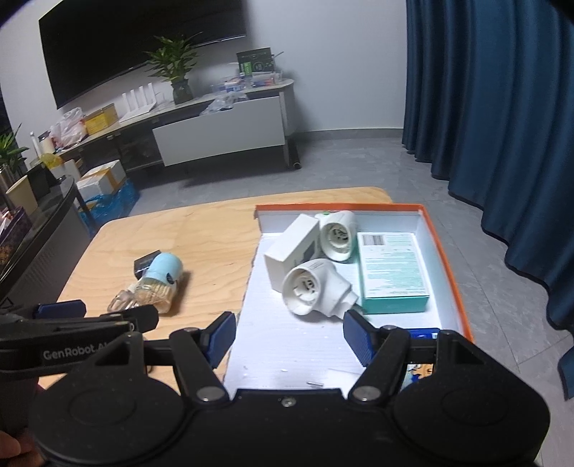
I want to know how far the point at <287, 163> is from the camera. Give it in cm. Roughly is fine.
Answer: About 132 cm.
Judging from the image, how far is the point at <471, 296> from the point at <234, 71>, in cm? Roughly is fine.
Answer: Roughly 156 cm in a straight line.
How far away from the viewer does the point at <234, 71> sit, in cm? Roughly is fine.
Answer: That's 125 cm.
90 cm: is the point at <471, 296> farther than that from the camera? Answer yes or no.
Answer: No
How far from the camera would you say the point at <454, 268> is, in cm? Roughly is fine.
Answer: About 77 cm.
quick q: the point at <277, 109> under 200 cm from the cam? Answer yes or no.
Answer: Yes
